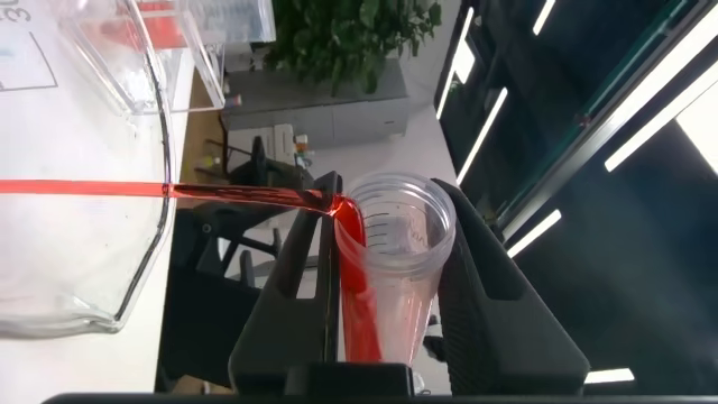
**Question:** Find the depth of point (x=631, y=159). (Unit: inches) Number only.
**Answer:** 130.3

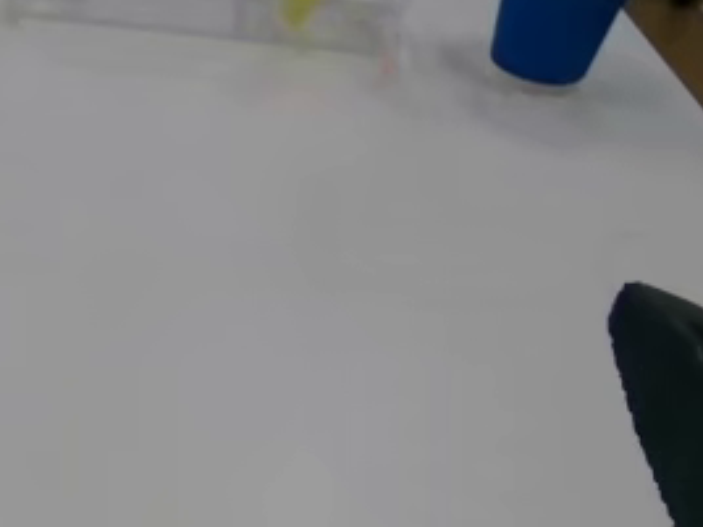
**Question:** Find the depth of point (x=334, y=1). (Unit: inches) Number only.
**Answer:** 20.7

